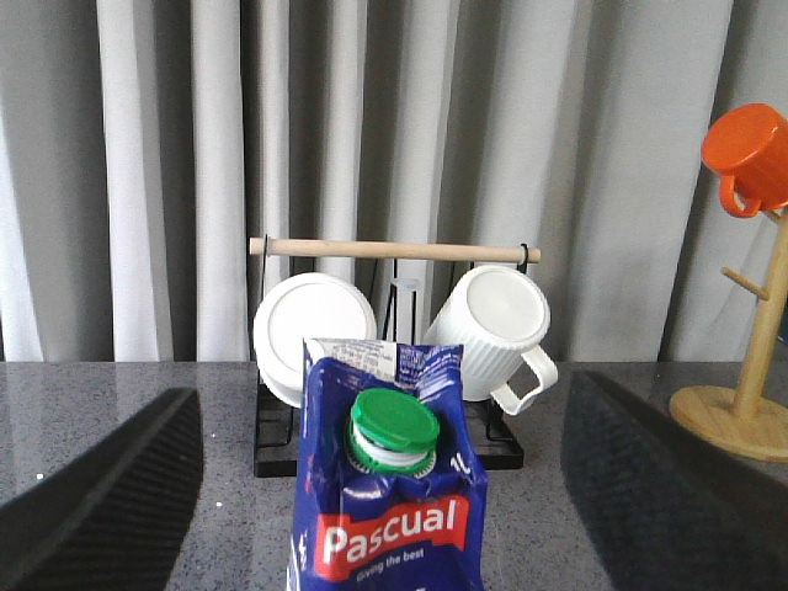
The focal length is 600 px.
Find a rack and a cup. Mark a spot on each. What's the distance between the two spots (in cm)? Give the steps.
Rack: pixel (499, 450), depth: about 52.2 cm
Cup: pixel (745, 144), depth: about 50.8 cm
Gap in the image plane: about 33.0 cm
Depth gap = 52.2 - 50.8 = 1.4 cm
Distance = sqrt(gap in the image plane^2 + depth gap^2) = sqrt(33.0^2 + 1.4^2) = 33.0 cm
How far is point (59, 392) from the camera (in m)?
0.576
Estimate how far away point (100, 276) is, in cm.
64.0
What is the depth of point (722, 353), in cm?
75.8
